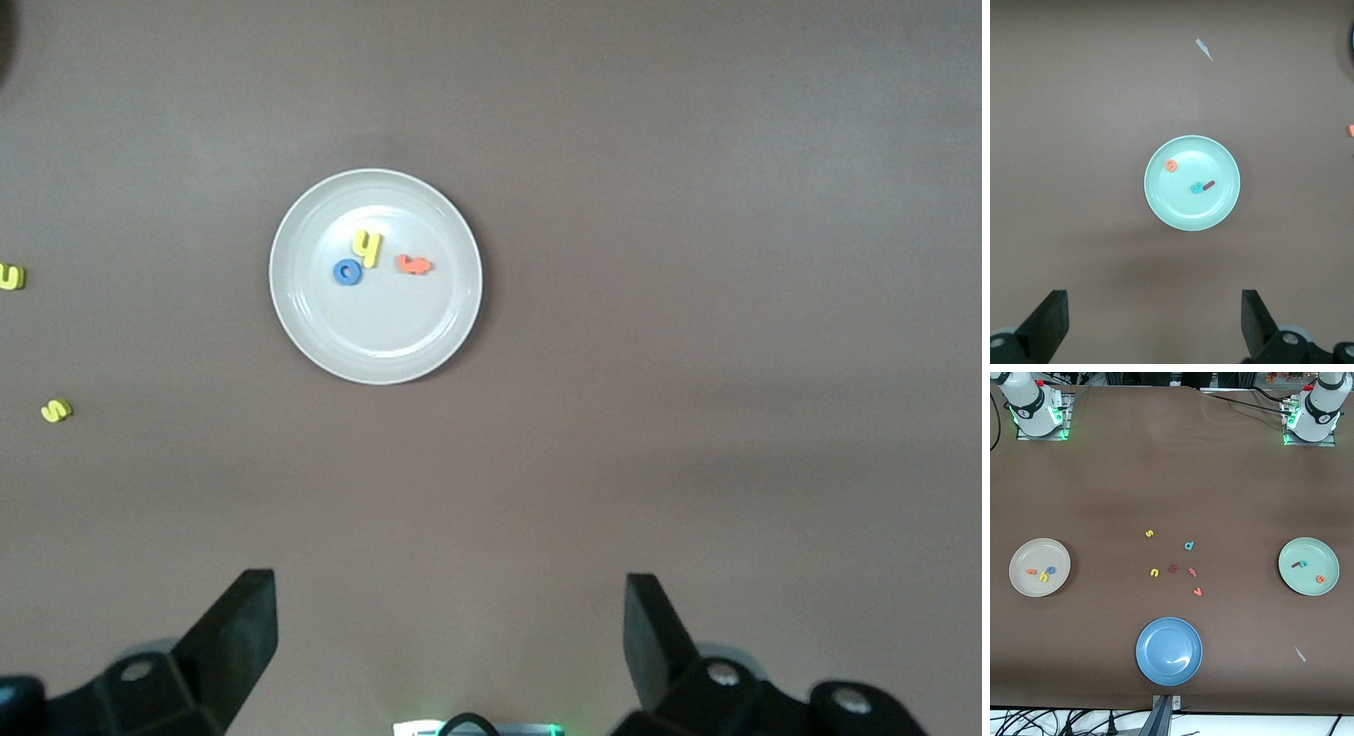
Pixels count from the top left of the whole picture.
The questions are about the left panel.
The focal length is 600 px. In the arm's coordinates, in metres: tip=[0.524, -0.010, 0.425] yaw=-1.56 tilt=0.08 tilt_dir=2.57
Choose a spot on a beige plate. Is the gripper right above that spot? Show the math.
Beige plate: at (384, 345)
Spot straight below the gripper: (500, 350)
Gap right in the picture ~ -0.112 m
Gap up in the picture ~ 0.006 m
Picture right, in the arm's axes = (cos(yaw), sin(yaw)) = (cos(-1.56), sin(-1.56)) = (0.011, -1.000)
Picture up, in the arm's axes = (-sin(yaw), cos(yaw)) = (1.000, 0.011)
Move = gap right * picture right + gap up * picture up = -0.112 * (0.011, -1.000) + 0.006 * (1.000, 0.011) = (0.005, 0.112) m
New position = tip + move = (0.524, -0.010) + (0.005, 0.112) = (0.529, 0.102) m
Distance to move = sqrt(0.005**2 + 0.112**2) = 0.112 m
Lined up (within 0.02 m)? 0.112 >= 0.02, so no
